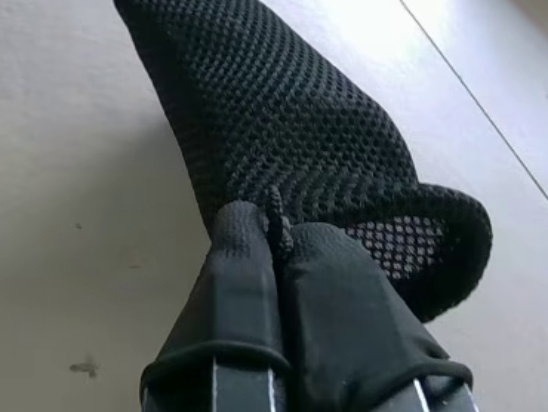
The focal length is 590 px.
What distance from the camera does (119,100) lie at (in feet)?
0.815

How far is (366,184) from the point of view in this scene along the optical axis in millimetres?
154

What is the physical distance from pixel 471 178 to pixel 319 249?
0.214 metres

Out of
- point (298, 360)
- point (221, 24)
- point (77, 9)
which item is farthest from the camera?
point (77, 9)

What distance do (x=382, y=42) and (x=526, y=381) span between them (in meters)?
0.175

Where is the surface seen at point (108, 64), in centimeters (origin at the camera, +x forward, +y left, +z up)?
(25.7, 7.5, 6.4)

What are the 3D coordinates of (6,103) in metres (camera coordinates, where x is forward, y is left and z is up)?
(0.235, 0.113, 0.043)

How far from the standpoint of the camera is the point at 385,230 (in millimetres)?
150

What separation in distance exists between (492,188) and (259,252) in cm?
21.9

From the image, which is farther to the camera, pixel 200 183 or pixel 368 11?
pixel 368 11

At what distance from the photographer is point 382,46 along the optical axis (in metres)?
0.306

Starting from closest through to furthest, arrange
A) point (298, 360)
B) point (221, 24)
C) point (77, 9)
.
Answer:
1. point (298, 360)
2. point (221, 24)
3. point (77, 9)

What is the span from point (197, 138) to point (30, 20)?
0.148 m

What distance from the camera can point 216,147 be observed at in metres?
0.157

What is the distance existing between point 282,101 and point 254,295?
0.389 feet

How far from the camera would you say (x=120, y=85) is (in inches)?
9.95

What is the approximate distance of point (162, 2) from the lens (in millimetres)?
198

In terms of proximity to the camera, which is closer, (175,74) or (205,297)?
(205,297)

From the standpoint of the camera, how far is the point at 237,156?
0.154 meters

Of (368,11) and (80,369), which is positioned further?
(368,11)

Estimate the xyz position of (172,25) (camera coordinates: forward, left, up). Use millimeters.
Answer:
(190, 34, 60)

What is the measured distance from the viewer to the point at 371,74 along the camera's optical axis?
29.3 cm
